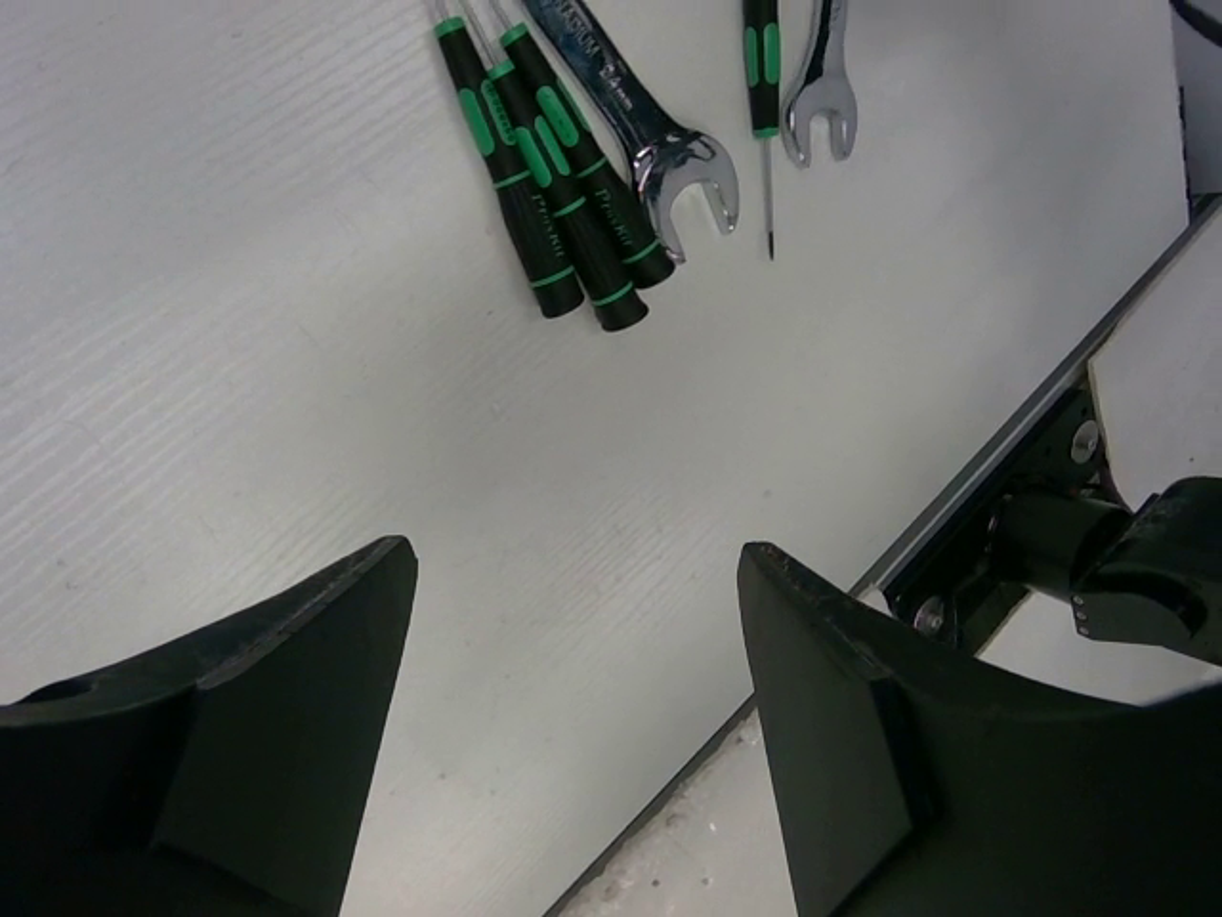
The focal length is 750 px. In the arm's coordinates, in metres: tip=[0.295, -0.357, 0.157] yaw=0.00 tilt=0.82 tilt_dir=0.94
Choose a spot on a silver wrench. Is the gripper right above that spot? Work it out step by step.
Silver wrench: pixel (650, 136)
Where the gripper would land: (383, 439)
Gap right in the image ≈ 0.100 m
Gap up in the image ≈ 0.105 m
Image right, in the arm's axes = (cos(yaw), sin(yaw)) = (cos(0.00), sin(0.00)) = (1.000, 0.000)
Image up, in the arm's axes = (-sin(yaw), cos(yaw)) = (0.000, 1.000)
Move = gap right × image right + gap up × image up = 0.100 × (1.000, 0.000) + 0.105 × (0.000, 1.000) = (0.100, 0.105) m
Goal = tip + move = (0.295, -0.357) + (0.100, 0.105) = (0.395, -0.252) m
Length of the move = √(0.100² + 0.105²) = 0.145 m
Lined up (within 0.02 m)? 0.145 ≥ 0.02, so no
